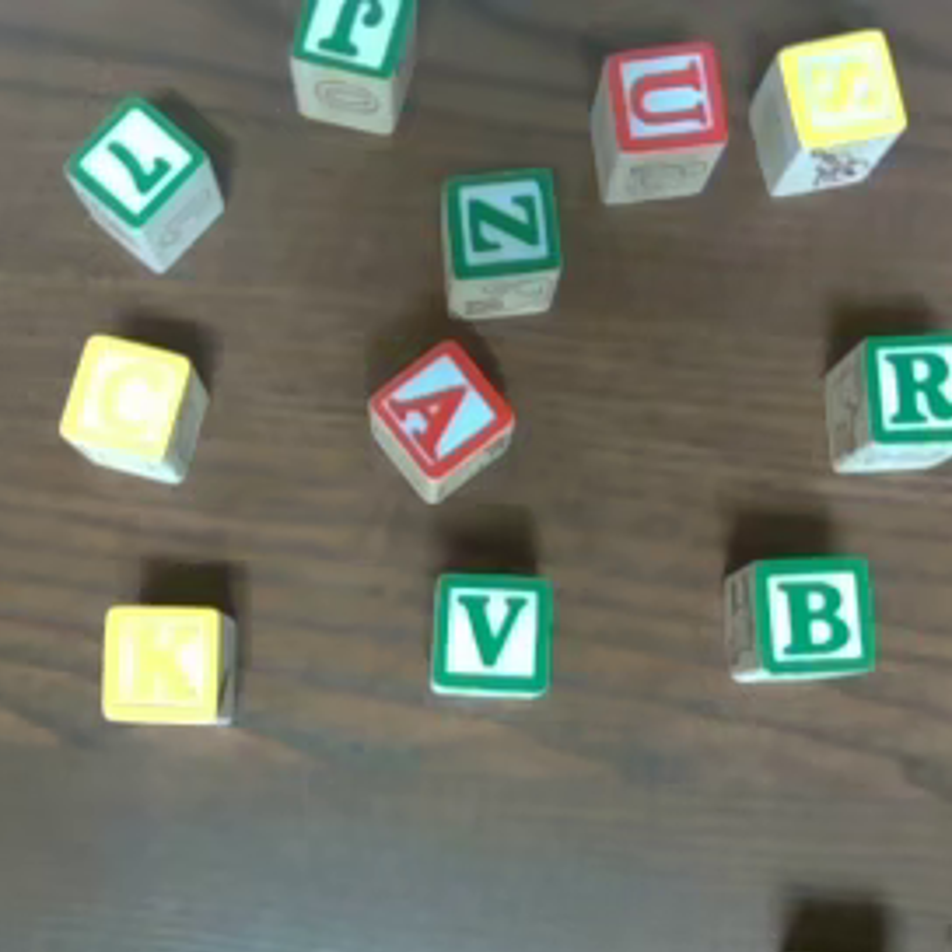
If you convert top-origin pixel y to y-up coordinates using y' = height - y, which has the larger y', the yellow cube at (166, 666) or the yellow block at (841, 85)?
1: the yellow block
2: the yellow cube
1
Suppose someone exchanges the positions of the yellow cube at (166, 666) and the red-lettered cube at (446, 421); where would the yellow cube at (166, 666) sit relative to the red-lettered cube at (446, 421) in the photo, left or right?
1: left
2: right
2
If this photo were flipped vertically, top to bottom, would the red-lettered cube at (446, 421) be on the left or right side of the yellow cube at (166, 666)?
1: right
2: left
1
